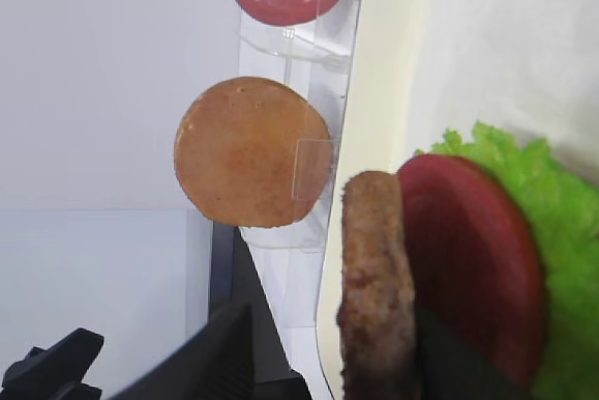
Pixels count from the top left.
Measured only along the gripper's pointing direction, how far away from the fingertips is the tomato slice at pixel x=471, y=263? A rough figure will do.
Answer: 2 cm
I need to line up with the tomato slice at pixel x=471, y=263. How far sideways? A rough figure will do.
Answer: 4 cm to the right
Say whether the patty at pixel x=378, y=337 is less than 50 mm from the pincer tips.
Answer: yes
